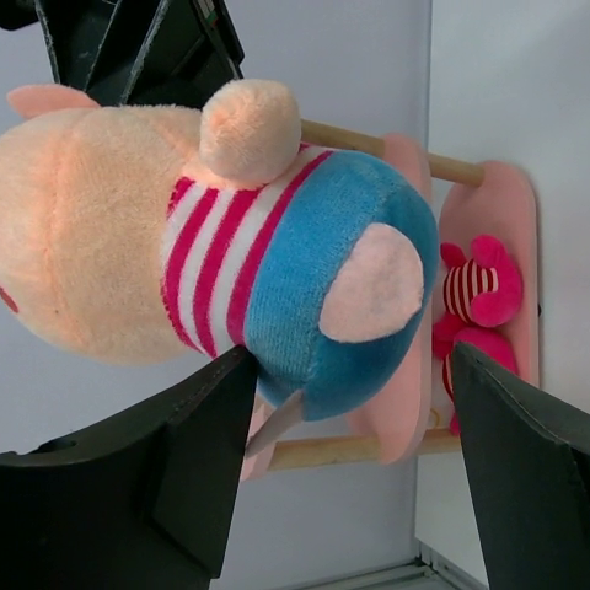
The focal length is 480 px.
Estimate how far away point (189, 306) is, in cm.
13.9
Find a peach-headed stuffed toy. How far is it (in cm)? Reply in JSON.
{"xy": [144, 234], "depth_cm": 13.9}
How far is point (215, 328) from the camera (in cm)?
13.9
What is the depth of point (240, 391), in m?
0.130
